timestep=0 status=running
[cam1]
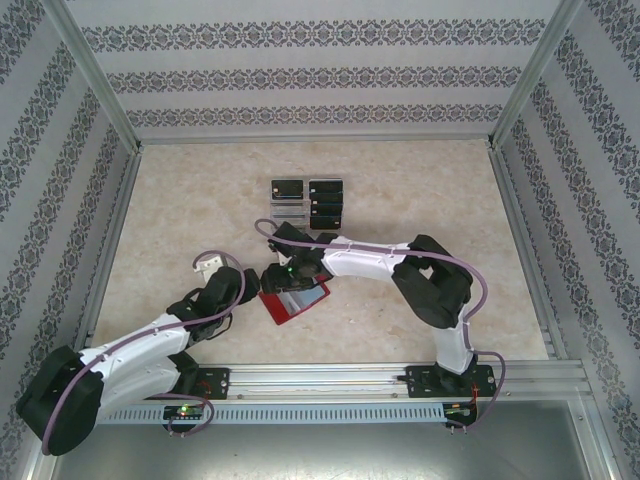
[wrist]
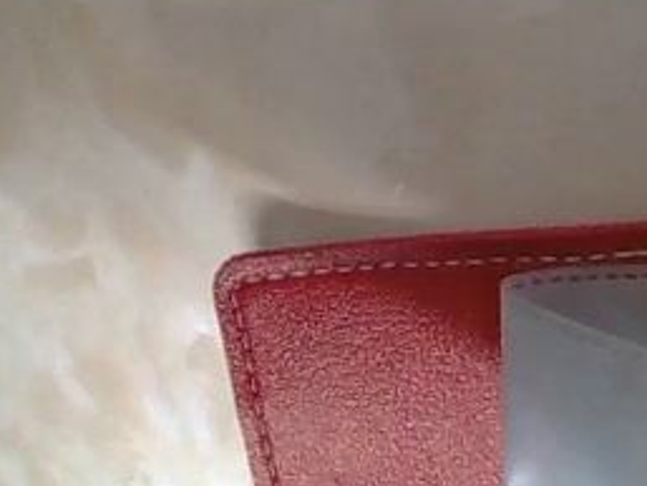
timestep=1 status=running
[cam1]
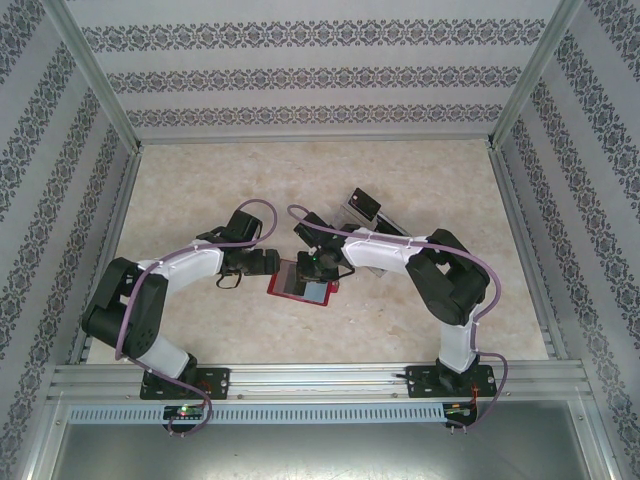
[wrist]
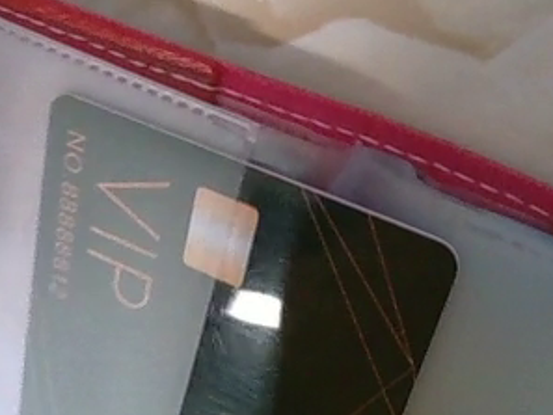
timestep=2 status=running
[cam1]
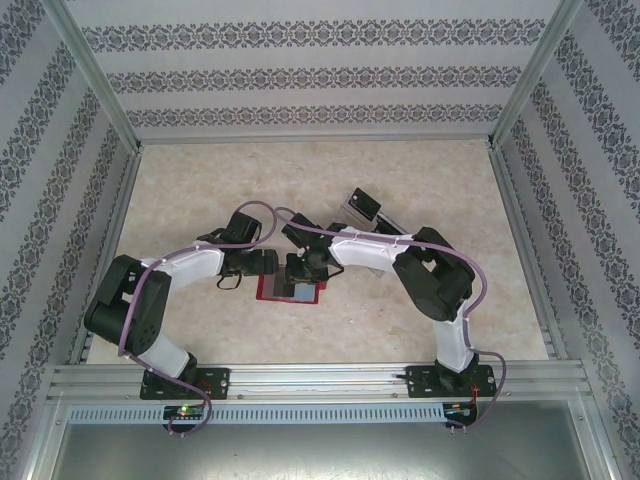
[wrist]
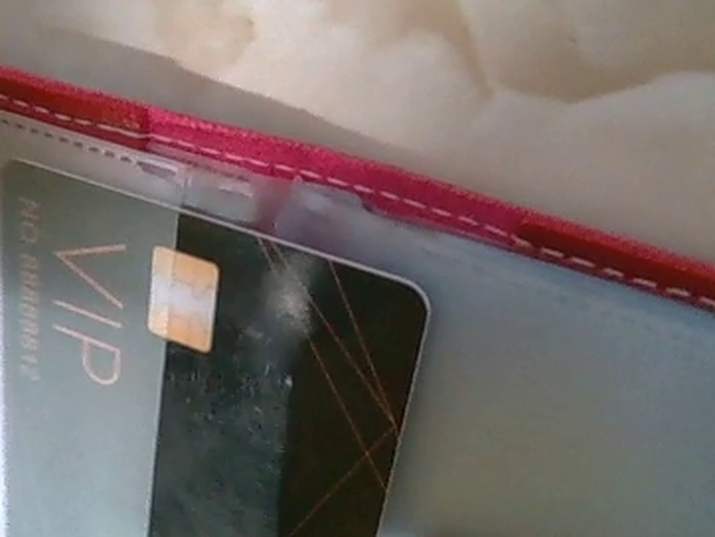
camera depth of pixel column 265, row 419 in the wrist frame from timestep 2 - 10 centimetres.
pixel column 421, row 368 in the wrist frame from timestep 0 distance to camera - 12 centimetres.
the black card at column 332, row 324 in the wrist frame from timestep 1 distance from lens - 9 centimetres.
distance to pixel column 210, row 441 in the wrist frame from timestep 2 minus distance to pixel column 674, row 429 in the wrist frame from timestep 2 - 2 centimetres.
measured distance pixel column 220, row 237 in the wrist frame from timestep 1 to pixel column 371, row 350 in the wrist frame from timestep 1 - 2 centimetres.
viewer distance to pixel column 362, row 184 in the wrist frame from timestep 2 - 9 centimetres.
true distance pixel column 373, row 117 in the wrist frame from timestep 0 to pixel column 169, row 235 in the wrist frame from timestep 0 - 4 centimetres.
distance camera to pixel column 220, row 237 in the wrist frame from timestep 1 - 9 centimetres.
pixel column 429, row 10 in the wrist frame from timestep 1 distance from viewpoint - 8 centimetres.
